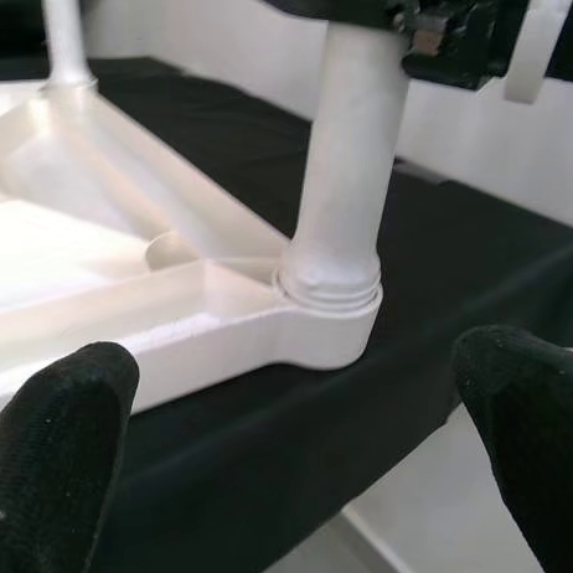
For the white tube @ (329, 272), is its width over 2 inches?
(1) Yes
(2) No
2
